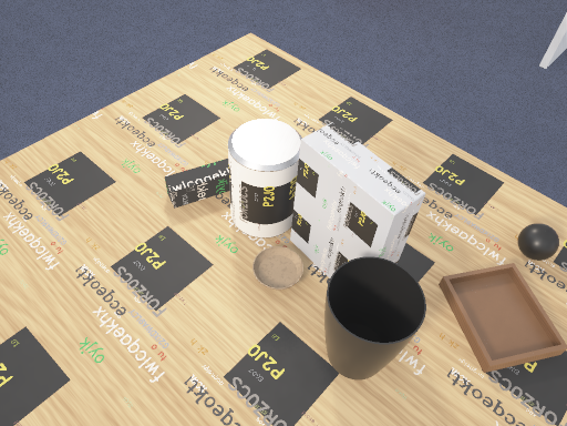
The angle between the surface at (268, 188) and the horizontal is 90 degrees.
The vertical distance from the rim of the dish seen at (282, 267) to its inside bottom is 0.8 cm.
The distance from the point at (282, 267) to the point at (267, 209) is 6.4 cm.
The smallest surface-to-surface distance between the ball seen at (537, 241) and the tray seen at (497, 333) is 2.1 cm.
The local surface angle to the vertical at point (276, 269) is 90 degrees.
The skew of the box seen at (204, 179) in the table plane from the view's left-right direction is 26 degrees.
